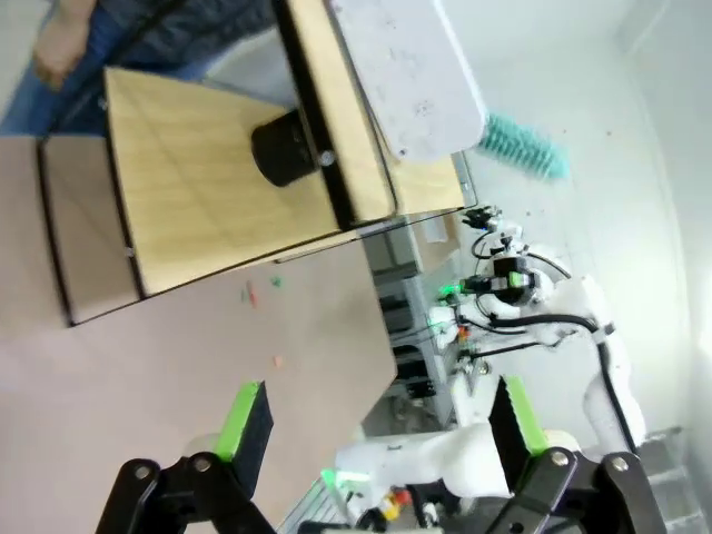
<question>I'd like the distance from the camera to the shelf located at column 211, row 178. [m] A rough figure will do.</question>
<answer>It's about 0.37 m away.</answer>
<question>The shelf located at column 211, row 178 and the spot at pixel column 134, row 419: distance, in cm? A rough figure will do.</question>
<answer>Roughly 28 cm in a straight line.</answer>
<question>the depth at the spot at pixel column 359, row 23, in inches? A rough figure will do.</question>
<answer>9 in from the camera.</answer>
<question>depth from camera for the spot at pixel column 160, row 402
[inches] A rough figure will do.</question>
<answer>The depth is 17 in.</answer>
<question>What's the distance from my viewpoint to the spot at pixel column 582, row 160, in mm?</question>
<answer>Somewhere near 3147 mm.</answer>
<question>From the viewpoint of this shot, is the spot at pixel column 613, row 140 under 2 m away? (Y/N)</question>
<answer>N</answer>
